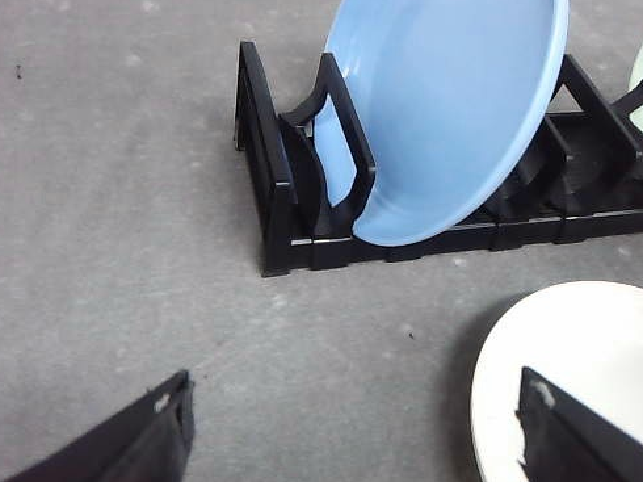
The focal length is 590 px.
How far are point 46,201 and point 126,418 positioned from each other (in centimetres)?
29.9

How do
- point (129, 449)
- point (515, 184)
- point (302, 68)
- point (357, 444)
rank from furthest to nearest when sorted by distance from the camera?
point (302, 68), point (515, 184), point (357, 444), point (129, 449)

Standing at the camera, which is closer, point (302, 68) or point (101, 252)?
point (101, 252)

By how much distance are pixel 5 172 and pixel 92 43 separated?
0.459 feet

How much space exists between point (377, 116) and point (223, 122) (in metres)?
0.116

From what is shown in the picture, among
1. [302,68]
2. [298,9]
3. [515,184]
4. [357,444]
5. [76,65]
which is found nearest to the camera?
[357,444]

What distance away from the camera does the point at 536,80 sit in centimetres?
27.1

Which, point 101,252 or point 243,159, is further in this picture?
point 243,159

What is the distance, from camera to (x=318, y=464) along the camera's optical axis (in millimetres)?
293

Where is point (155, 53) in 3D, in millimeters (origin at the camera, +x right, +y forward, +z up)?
(-127, 469, 144)

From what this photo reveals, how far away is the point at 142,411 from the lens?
0.106 meters

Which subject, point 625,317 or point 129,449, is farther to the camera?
point 625,317

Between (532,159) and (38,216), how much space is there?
1.022ft

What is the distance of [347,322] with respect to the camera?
346 millimetres

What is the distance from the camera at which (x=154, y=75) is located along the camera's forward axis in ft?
1.489

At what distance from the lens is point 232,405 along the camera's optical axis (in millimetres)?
306

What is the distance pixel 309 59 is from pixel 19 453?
1.154 feet

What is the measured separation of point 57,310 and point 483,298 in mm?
246

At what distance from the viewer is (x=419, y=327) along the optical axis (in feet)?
1.152

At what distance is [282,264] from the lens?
355 mm

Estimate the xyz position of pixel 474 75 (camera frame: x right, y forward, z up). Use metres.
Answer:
(0.083, 0.322, 0.090)

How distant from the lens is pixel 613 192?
1.392 ft

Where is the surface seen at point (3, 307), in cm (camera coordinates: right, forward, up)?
(-16.5, 32.1, -3.5)
